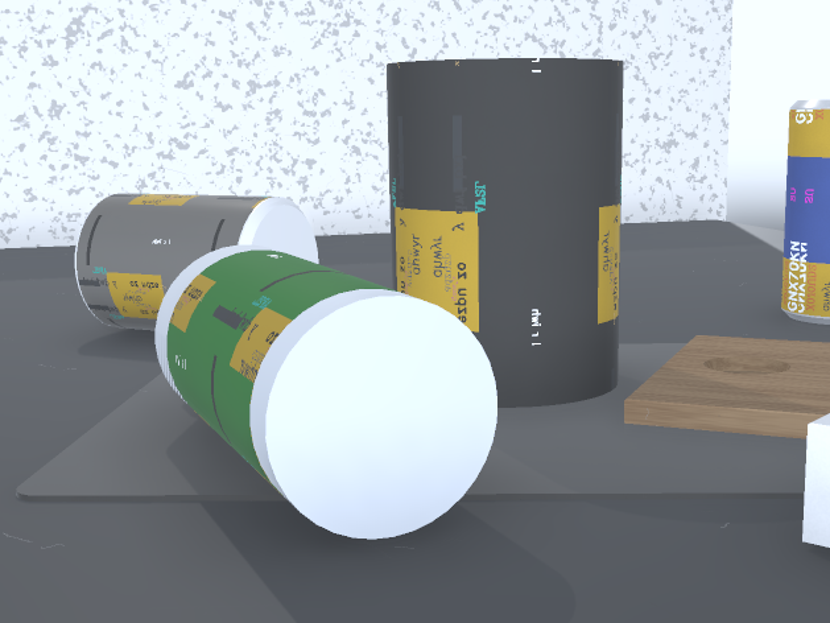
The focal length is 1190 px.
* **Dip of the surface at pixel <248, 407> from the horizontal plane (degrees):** 85 degrees
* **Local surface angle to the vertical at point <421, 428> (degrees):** 0 degrees
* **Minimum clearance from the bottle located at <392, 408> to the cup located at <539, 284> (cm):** 3.8 cm
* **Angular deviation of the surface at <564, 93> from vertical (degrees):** 0 degrees
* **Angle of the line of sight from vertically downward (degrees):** 81 degrees
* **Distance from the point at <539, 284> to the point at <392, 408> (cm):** 15.6 cm
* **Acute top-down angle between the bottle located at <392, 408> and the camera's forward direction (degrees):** 23 degrees
